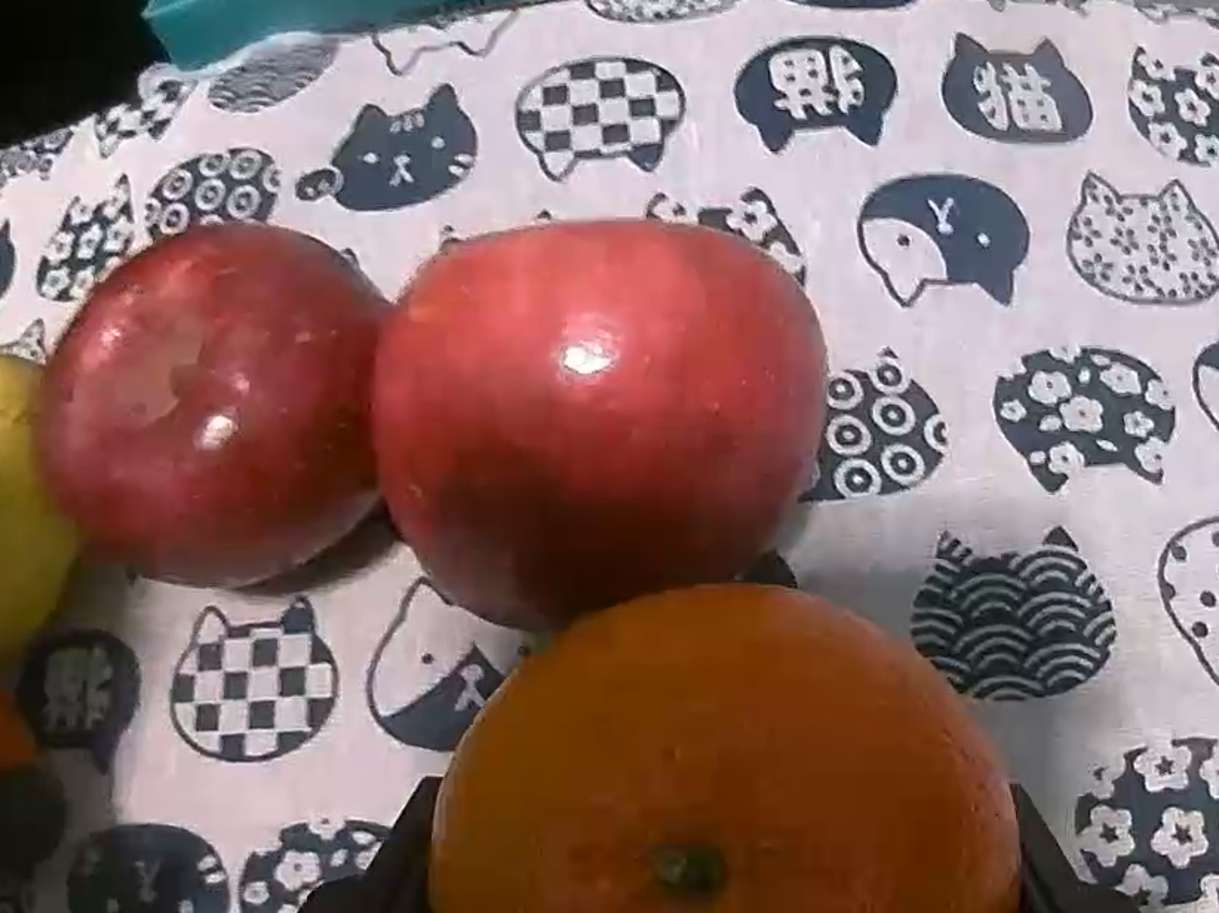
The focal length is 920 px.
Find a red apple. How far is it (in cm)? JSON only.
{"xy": [596, 409], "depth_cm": 11.9}
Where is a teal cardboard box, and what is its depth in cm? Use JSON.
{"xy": [209, 2], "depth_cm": 28.8}
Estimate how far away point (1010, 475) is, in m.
0.180
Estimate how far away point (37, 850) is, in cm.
13.9
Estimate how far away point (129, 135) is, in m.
0.210
